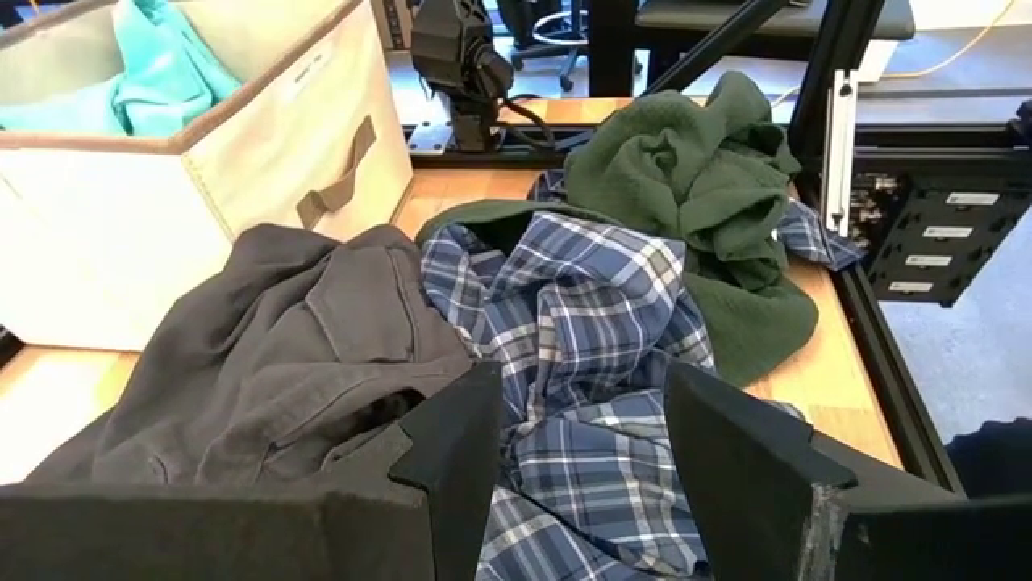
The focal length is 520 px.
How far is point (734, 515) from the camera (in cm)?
7.2
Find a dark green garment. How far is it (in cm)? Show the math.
Location: (708, 210)
Edge pixels: (628, 106), (816, 318)
Apparent span = √((816 − 628)² + (318 − 106)²) = 283 px
Actual span ≈ 23.0 cm
Depth = focal length × actual span ÷ apparent span = 520 × 23.0 ÷ 283 = 42.3 cm
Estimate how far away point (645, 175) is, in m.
0.427
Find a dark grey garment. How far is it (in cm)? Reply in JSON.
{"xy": [299, 363], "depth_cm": 25.5}
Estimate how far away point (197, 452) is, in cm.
25.6
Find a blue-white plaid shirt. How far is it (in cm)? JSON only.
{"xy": [589, 349], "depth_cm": 27.6}
